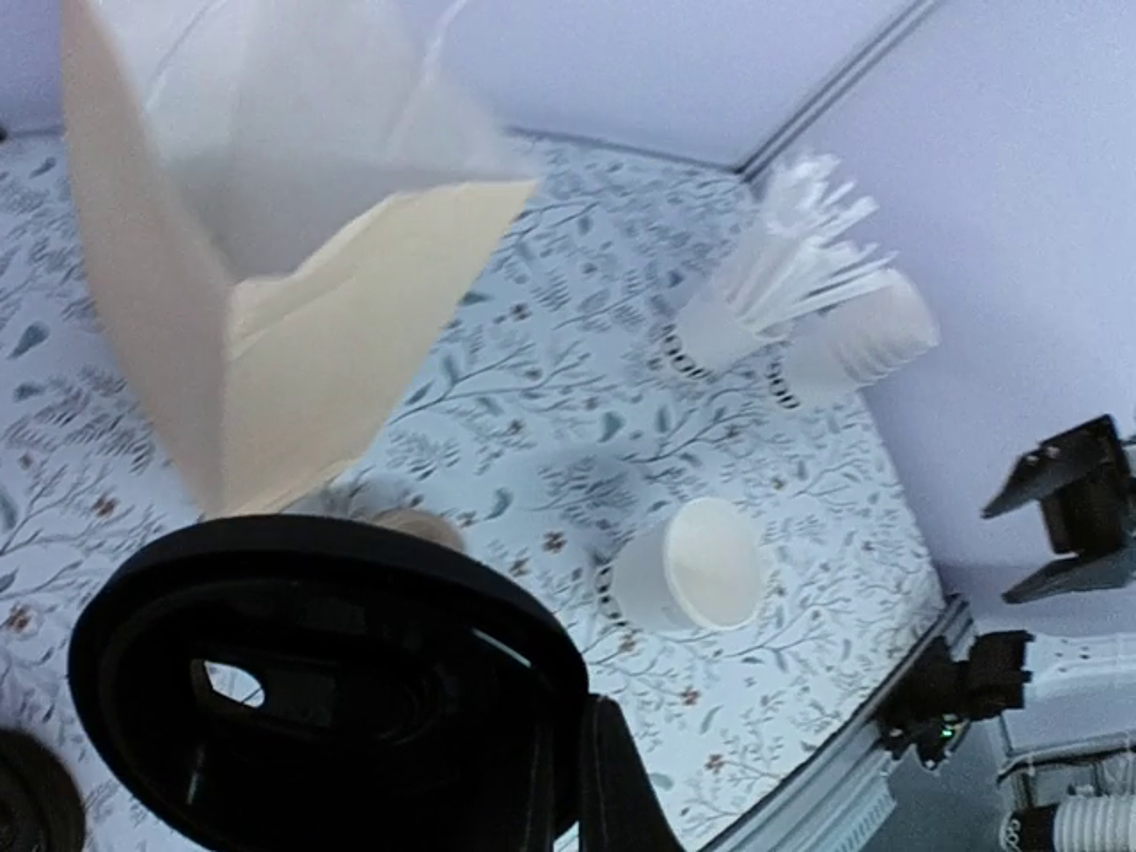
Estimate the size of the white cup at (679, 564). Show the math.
Real span ≈ 10.6 cm
Edge pixels: (613, 564), (767, 564)
Span in pixels = 767 − 613 = 154 px
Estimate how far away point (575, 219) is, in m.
0.609
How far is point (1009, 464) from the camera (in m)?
0.652
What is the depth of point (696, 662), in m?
0.456
